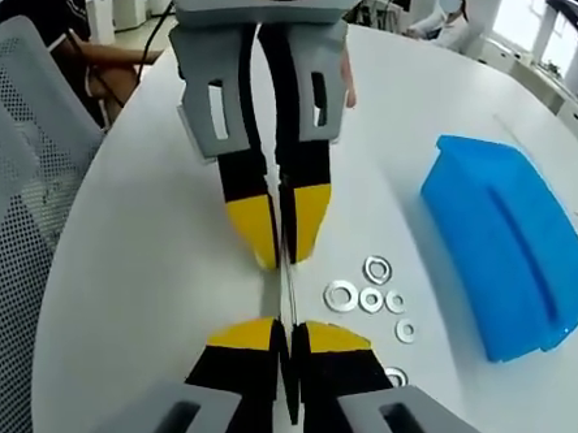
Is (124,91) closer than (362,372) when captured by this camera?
No

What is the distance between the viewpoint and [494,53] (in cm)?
212.4

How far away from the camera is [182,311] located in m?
0.133

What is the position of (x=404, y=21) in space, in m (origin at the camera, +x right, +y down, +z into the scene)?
(1.066, -1.777, 1.893)

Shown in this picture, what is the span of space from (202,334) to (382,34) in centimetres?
78.7

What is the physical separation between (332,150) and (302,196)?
4.31 inches

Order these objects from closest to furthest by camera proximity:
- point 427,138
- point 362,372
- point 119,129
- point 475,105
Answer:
point 362,372
point 119,129
point 427,138
point 475,105

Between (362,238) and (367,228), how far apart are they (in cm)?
1.0

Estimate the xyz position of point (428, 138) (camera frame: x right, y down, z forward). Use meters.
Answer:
(0.156, -0.085, 0.270)

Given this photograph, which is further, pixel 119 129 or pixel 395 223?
pixel 119 129

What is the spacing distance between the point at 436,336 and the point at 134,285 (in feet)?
0.588

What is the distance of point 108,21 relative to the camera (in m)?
2.109

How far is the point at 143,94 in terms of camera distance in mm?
261

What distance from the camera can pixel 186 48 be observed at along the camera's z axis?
96 millimetres

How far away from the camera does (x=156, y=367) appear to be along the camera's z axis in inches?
4.39

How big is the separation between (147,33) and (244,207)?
391.8cm

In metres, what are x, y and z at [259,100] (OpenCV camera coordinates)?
(-0.031, -0.121, 0.269)

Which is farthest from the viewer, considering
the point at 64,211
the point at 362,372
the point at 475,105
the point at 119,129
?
the point at 475,105

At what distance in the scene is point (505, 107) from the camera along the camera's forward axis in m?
0.425

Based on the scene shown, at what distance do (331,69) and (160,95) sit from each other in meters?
0.226

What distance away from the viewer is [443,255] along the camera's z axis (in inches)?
6.89

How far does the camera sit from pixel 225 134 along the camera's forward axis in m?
0.118

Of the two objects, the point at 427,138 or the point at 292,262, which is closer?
the point at 292,262
